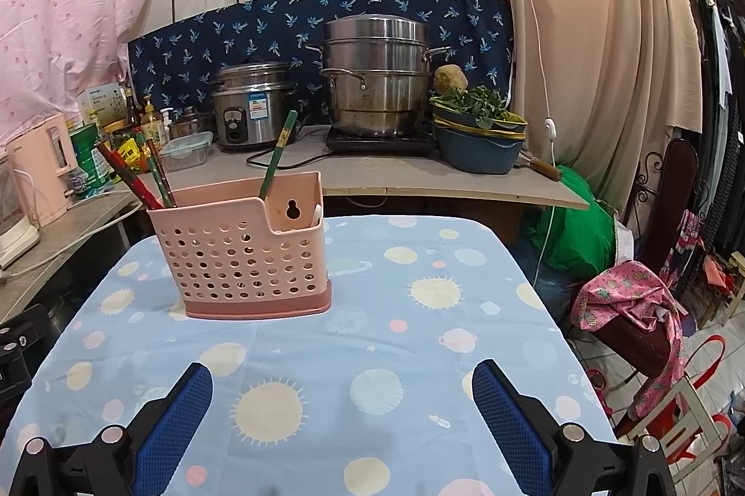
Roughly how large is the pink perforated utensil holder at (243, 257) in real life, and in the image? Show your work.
Actual span ≈ 16.0 cm
Opposite edges: (233, 180), (248, 319)
Span in pixels = √((248 - 233)² + (319 - 180)²) = 140 px
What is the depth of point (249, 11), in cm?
78.6
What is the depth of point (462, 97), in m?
0.597
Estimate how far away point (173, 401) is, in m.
0.084
